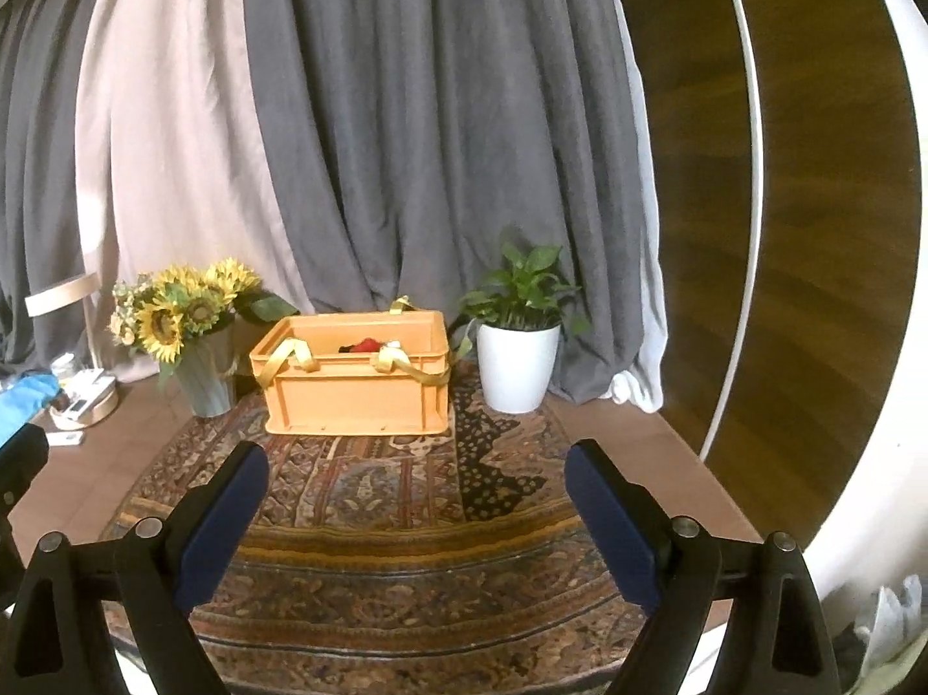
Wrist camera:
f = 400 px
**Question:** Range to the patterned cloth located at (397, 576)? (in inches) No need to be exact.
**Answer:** It's 14in away.

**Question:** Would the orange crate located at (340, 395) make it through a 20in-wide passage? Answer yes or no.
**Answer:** yes

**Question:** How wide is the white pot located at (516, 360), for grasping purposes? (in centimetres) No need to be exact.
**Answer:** 12cm, roughly.

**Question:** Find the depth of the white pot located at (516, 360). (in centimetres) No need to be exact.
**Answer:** 60cm or so.

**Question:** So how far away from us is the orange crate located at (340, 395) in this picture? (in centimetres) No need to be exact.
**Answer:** About 58cm.

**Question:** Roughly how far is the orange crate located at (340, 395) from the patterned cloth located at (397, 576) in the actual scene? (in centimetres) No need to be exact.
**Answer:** Best guess: 29cm.

